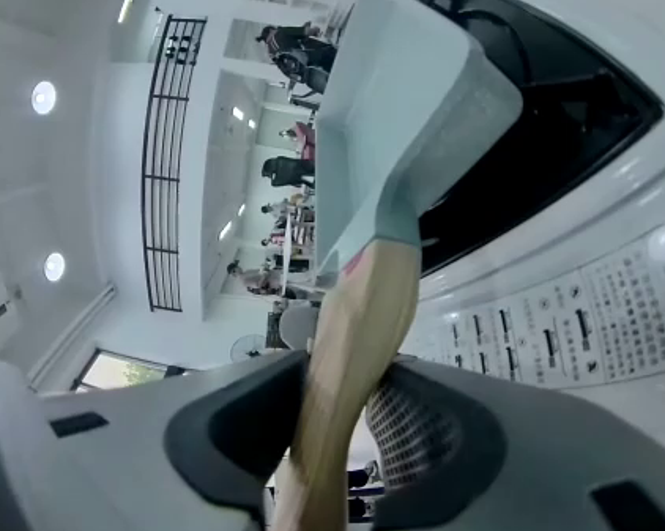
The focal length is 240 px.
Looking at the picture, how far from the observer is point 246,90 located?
12.730ft

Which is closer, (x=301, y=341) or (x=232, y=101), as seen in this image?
(x=301, y=341)

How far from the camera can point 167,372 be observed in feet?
14.16

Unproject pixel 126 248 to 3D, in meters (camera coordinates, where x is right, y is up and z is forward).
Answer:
(-4.523, 0.248, 4.302)

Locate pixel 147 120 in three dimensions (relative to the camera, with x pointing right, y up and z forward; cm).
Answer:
(-343.9, 253.9, 321.2)

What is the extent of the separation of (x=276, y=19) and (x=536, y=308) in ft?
12.63

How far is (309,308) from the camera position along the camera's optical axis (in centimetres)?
174.7

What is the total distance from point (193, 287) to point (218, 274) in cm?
77.3

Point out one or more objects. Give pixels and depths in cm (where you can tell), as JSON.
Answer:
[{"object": "pan", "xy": [421, 118]}, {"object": "handle", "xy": [344, 385], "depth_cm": 8.3}]

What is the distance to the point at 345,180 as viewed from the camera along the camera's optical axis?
208mm

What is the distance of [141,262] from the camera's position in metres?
4.54

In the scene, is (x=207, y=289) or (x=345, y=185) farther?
(x=207, y=289)

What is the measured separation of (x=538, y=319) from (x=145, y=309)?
6.81 m

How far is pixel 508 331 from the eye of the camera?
0.280 feet

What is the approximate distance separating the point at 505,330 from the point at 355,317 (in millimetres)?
65

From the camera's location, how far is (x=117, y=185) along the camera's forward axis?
3620 mm

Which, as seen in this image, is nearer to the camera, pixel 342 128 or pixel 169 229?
pixel 342 128

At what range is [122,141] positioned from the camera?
3245mm
